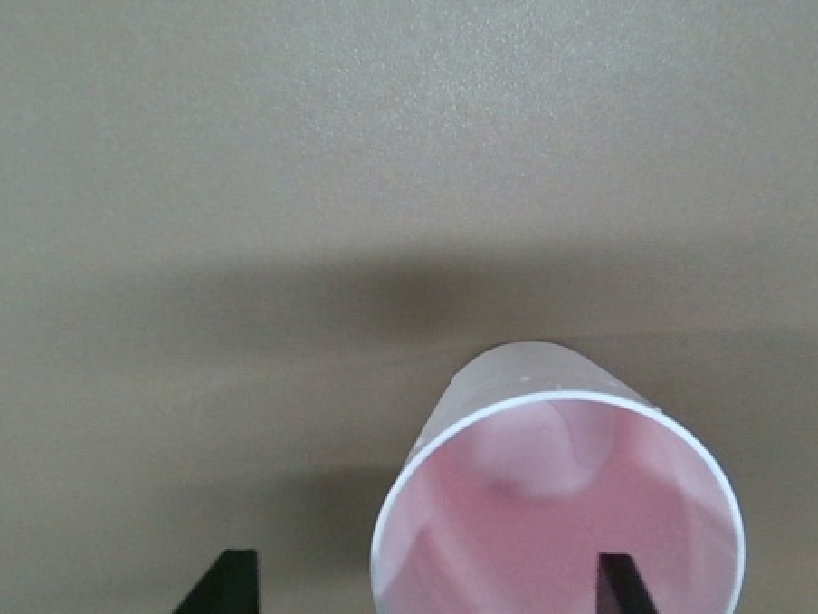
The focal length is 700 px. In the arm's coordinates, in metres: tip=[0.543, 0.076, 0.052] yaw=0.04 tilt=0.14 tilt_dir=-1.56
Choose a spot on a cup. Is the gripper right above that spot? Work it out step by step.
Cup: pixel (511, 506)
Spot straight below the gripper: (428, 579)
Error right in the image ≈ 0.022 m
Error up in the image ≈ -0.009 m (measured in the arm's xy plane; from this camera angle, the point appears above the landing spot)
Image right, in the arm's axes = (cos(yaw), sin(yaw)) = (cos(0.04), sin(0.04)) = (0.999, 0.040)
Image up, in the arm's axes = (-sin(yaw), cos(yaw)) = (-0.040, 0.999)
Move = error right × image right + error up × image up = 0.022 × (0.999, 0.040) + (-0.009) × (-0.040, 0.999) = (0.022, -0.008) m
Goal = tip + move = (0.543, 0.076) + (0.022, -0.008) = (0.565, 0.068) m
Distance to move = √(0.022² + (-0.008)²) = 0.023 m
Lined up (within 0.02 m)? 0.023 ≥ 0.02, so no
